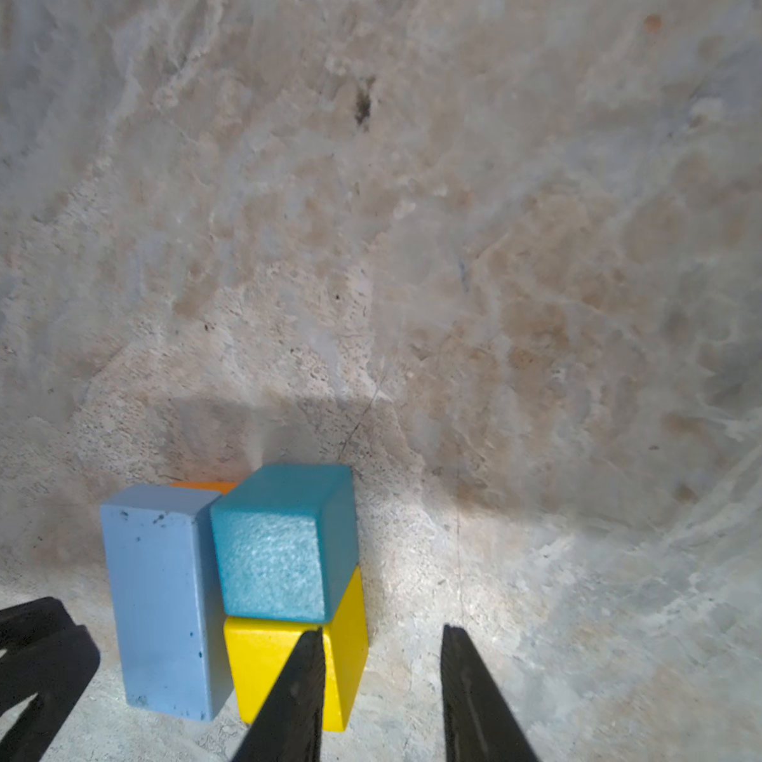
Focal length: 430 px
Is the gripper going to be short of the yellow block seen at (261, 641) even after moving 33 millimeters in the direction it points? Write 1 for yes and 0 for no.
0
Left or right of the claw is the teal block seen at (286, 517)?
Left for the teal block seen at (286, 517).
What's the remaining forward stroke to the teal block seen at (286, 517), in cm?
2.0 centimeters along the approach axis.
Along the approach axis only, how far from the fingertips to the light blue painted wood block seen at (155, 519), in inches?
1.1 inches forward.
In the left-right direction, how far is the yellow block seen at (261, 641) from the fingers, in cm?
About 3.0 centimeters left.
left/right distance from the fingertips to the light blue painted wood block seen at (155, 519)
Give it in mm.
Estimate: 57 millimeters left.
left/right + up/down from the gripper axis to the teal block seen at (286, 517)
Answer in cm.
You'd move 2.1 centimeters left and 2.0 centimeters up.
